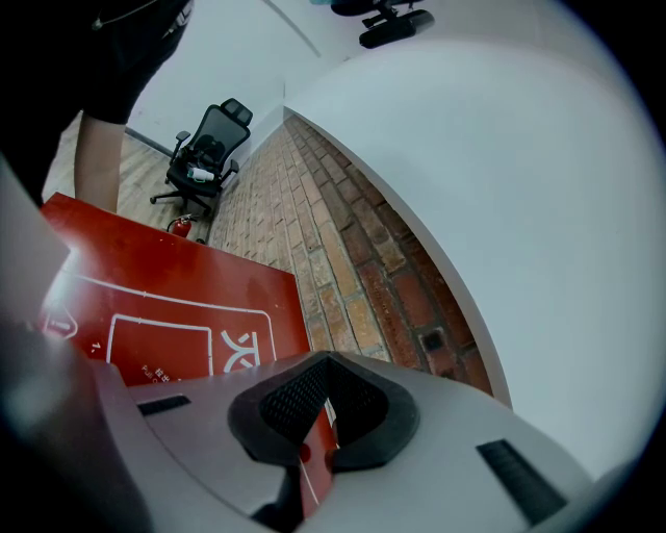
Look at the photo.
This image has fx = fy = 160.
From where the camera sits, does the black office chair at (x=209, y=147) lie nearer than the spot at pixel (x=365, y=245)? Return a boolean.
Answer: False
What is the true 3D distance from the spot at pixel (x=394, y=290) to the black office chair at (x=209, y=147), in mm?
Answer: 1997mm
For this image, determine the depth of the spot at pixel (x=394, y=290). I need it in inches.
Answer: 12.1in
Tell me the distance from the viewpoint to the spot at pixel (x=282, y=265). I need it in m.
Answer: 0.526m
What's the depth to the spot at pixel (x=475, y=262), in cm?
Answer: 12.9cm
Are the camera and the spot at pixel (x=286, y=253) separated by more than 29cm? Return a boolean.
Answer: True
